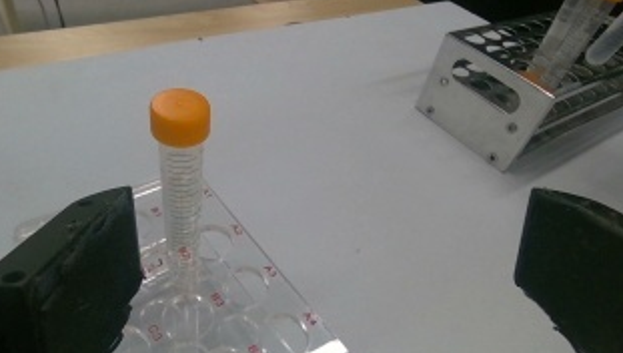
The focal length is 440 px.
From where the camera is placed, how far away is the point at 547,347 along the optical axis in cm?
24.9

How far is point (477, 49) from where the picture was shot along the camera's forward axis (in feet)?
1.17

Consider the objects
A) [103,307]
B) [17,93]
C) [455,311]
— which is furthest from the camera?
[17,93]

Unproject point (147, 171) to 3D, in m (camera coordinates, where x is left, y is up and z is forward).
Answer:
(0.112, 0.003, 0.290)

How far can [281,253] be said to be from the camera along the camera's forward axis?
0.26m

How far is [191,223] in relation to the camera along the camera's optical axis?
17.5 cm

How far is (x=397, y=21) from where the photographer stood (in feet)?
1.87

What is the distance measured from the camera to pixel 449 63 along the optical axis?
0.38 metres

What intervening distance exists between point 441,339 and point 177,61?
321 mm

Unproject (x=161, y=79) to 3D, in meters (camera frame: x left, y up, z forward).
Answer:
(0.131, 0.084, 0.374)

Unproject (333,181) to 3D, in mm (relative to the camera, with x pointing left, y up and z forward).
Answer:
(-15, -4, 320)

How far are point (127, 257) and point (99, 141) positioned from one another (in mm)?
251

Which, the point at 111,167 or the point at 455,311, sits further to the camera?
the point at 111,167

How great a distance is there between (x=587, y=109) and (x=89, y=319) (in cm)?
43.0

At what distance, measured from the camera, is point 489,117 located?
0.36 metres

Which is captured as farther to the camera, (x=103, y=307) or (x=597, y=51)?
(x=597, y=51)

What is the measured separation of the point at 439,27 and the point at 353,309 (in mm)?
450

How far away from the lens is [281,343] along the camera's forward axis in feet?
0.48

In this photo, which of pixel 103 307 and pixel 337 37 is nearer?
pixel 103 307

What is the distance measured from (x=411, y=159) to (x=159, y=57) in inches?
9.68

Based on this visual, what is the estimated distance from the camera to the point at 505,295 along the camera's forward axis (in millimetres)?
272

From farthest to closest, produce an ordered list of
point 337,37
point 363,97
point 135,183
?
1. point 337,37
2. point 363,97
3. point 135,183

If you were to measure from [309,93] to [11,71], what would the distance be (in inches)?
9.88
